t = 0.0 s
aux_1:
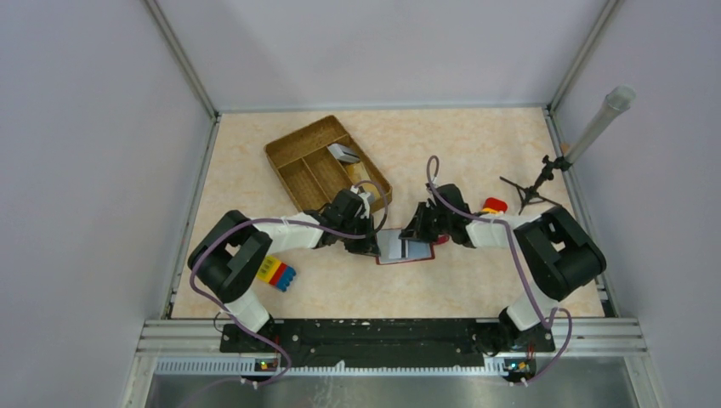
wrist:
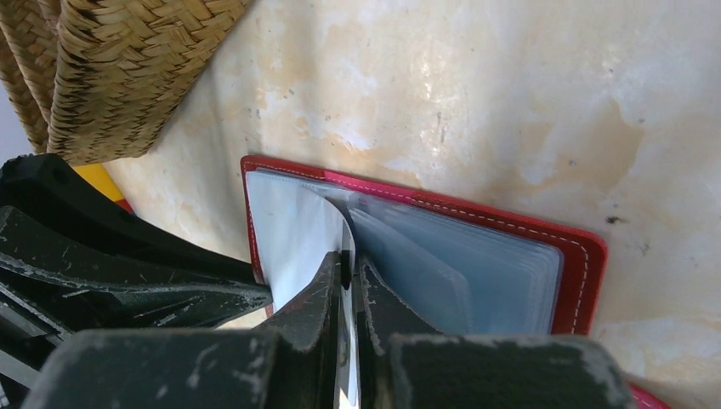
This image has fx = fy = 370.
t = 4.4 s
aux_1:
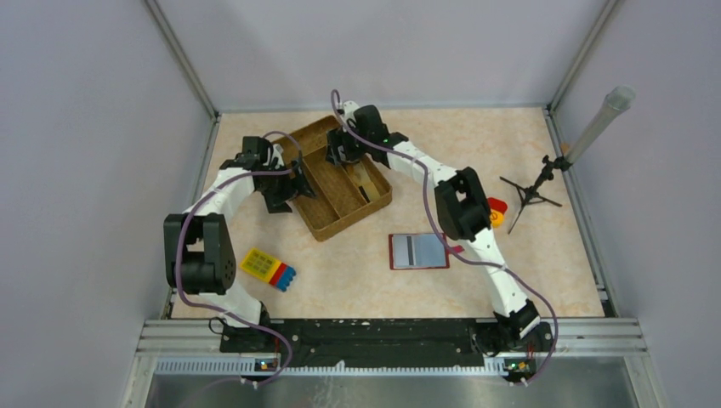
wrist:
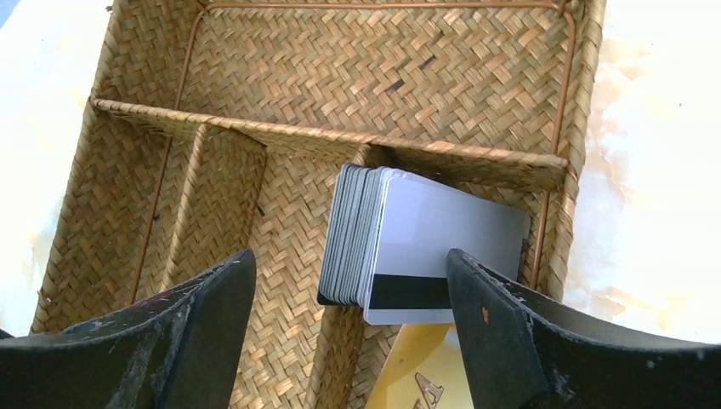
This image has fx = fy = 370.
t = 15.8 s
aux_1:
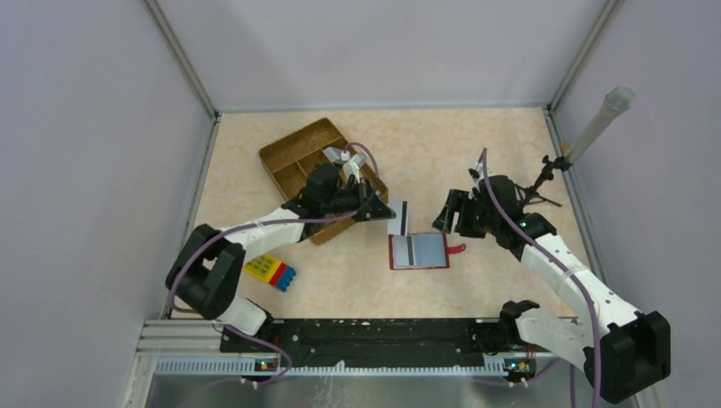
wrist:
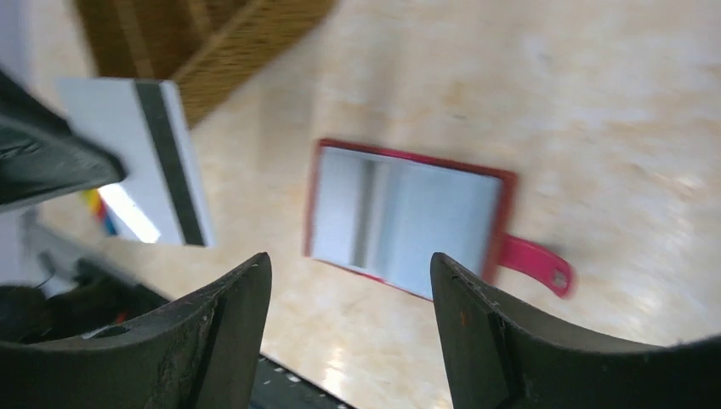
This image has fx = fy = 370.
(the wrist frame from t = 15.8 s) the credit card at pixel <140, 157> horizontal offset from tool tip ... 9.6 centimeters left.
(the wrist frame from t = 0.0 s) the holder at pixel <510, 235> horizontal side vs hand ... Right.
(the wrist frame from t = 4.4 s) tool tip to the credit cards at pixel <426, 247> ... 3.0 centimeters.
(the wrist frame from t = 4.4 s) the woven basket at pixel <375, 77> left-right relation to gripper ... Right.
